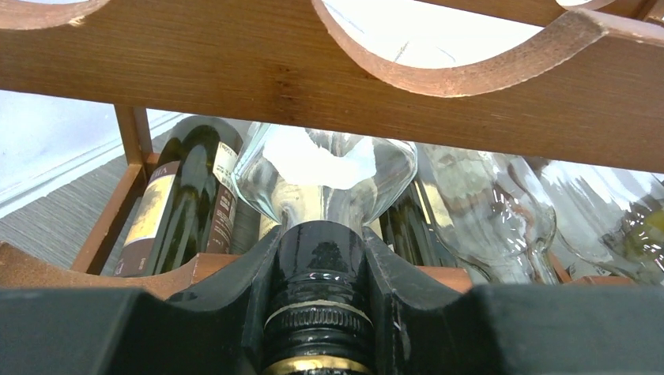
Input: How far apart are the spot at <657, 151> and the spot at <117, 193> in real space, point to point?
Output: 34.5 centimetres
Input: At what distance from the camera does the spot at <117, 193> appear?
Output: 29.6 centimetres
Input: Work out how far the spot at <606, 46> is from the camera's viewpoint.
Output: 7.9 centimetres
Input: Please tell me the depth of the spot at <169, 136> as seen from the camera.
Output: 31.3 centimetres
